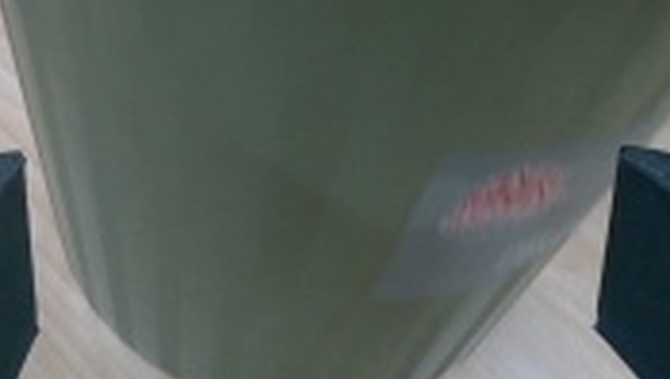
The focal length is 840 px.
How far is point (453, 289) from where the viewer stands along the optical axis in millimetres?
207

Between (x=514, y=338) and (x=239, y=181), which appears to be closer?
(x=239, y=181)

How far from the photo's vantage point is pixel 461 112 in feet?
0.503

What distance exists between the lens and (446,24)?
13.7 cm

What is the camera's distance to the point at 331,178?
6.50 inches

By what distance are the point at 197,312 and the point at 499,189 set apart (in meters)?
0.085

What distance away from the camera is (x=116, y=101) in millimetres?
165

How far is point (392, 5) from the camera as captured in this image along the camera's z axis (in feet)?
0.437

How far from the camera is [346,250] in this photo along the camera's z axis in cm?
18.4

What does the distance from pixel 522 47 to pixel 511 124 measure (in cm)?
2.0

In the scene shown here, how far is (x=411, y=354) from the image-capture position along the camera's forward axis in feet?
0.770

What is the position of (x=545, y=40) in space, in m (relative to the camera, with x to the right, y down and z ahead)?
(0.035, -0.025, 0.143)

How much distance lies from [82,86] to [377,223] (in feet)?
0.223

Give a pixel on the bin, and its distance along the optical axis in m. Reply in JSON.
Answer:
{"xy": [377, 44], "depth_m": 0.139}

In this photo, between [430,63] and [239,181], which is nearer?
[430,63]

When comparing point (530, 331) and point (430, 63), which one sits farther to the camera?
point (530, 331)

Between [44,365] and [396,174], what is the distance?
0.452ft

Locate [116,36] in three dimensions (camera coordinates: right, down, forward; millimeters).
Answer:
(-41, -29, 151)
